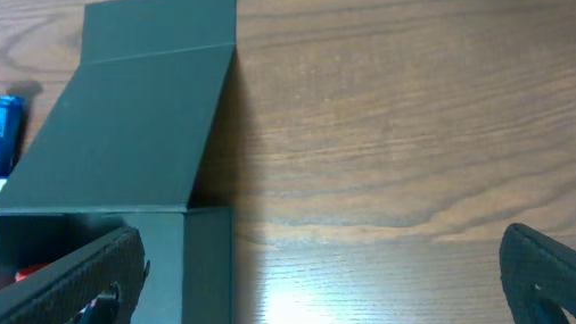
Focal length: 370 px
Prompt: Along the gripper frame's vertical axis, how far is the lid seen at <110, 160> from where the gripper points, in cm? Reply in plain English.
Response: It's 9.7 cm down in the gripper's frame.

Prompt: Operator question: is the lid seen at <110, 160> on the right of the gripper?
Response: no

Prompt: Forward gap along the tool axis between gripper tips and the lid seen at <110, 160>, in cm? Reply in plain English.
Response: Still 20.7 cm.

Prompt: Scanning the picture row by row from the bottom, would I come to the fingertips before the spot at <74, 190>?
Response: Yes.

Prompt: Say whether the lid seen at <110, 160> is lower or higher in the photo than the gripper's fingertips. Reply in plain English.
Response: In the photo, the lid seen at <110, 160> appears higher than the gripper's fingertips.

